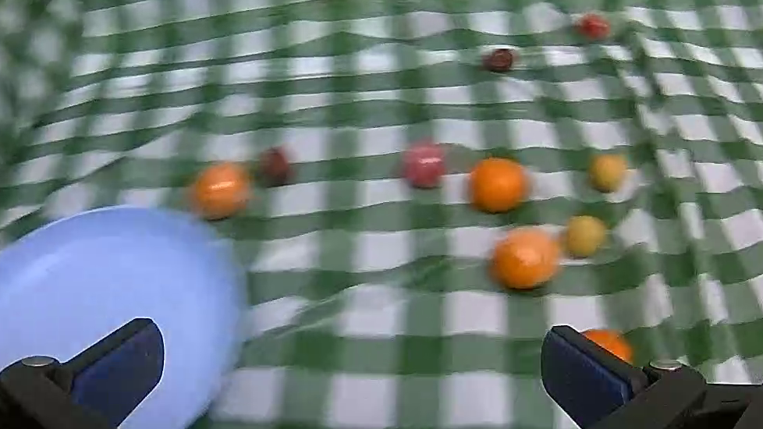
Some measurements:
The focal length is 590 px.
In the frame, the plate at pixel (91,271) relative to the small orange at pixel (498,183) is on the left.
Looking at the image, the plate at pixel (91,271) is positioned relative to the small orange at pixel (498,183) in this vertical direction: down.
